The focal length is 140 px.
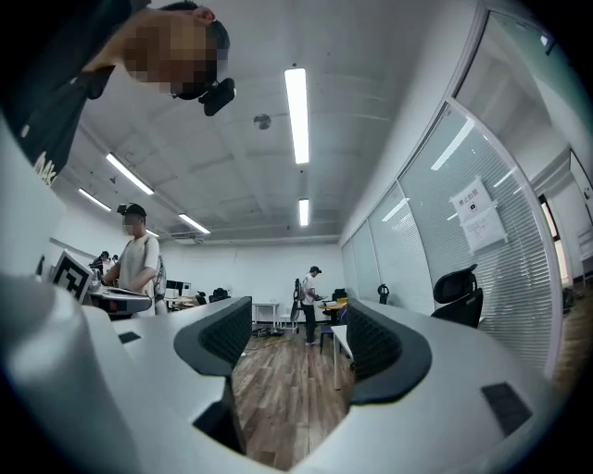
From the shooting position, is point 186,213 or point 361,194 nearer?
point 361,194

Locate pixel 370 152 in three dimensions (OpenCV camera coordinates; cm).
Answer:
(122.9, -134.5, 203.8)

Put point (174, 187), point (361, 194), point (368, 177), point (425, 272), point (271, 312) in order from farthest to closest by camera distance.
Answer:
point (271, 312) → point (174, 187) → point (361, 194) → point (368, 177) → point (425, 272)

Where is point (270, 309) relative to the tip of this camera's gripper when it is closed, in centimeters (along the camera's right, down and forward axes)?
(-83.2, 234.9, 385.5)

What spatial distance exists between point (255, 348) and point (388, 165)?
3.70 meters

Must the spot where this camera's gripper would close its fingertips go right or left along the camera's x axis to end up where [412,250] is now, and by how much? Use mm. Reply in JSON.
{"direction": "right", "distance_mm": 1304}

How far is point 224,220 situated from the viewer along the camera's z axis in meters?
4.69

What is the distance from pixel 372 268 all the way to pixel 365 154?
2.08m

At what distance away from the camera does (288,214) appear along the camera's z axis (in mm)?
4802

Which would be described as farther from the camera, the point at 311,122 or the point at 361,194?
the point at 361,194

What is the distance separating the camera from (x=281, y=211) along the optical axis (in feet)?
15.13

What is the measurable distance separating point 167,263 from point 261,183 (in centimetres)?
527.4

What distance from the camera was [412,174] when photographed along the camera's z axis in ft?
3.98

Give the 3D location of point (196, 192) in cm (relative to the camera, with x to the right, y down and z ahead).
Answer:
(-276.3, -109.3, 331.7)

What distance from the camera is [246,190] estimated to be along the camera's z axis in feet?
11.61

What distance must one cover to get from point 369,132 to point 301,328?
4650 mm

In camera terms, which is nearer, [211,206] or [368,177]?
[368,177]

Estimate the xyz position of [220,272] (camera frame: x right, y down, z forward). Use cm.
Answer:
(-261.4, 140.4, 437.3)

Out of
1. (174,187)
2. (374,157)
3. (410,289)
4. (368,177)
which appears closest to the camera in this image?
(410,289)

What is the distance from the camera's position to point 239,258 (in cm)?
455.2

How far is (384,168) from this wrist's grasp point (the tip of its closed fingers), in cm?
226.3

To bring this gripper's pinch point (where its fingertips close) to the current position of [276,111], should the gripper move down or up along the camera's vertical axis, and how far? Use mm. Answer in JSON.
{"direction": "up", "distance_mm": 1907}

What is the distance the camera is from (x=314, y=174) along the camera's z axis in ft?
10.03

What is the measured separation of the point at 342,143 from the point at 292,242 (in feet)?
10.78

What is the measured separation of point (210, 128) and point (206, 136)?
0.764 feet

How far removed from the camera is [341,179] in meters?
3.16

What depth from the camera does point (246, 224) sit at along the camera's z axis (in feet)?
15.62
